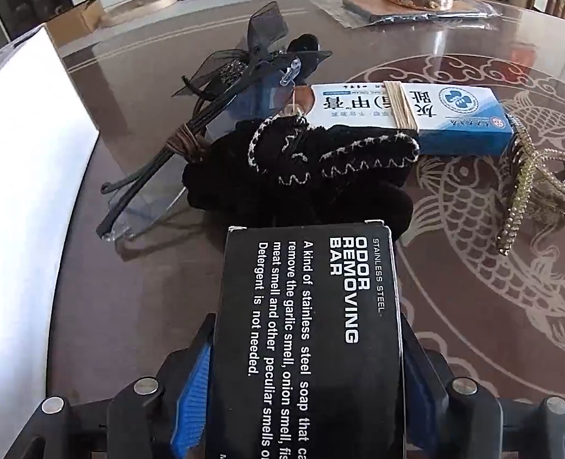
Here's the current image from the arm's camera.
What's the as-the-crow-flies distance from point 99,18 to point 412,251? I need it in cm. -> Roughly 289.0 centimetres.
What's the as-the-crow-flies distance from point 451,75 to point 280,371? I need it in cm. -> Roughly 24.4 centimetres.
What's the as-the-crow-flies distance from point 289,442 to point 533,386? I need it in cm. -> Roughly 10.6 centimetres.
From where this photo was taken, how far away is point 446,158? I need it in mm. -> Roughly 171 millimetres.
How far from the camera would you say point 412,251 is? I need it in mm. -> Roughly 142 millimetres.
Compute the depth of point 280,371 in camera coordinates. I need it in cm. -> Roughly 9.1 centimetres.
